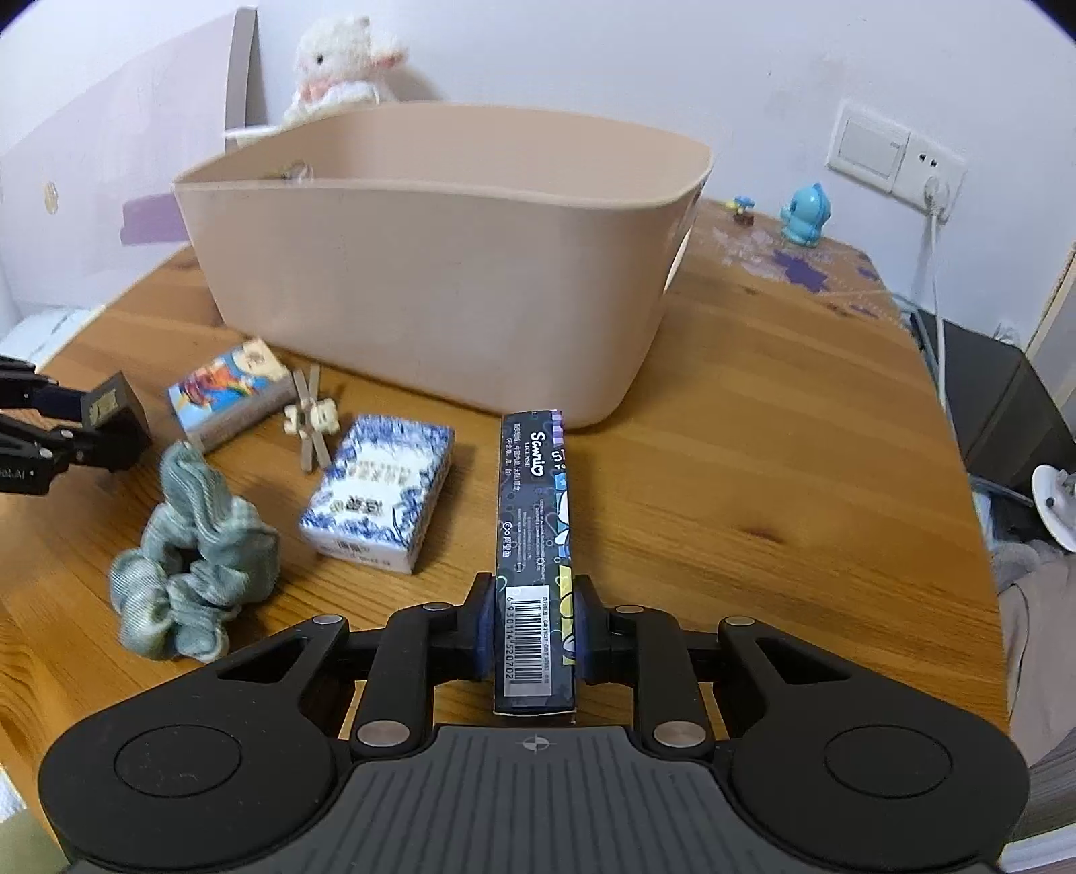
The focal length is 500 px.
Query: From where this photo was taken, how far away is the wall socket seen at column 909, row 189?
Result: About 39.5 cm.
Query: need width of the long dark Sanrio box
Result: About 2.0 cm across.
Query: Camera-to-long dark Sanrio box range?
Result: I'd estimate 12.8 cm.
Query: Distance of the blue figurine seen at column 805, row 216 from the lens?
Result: 42.5 cm from the camera.
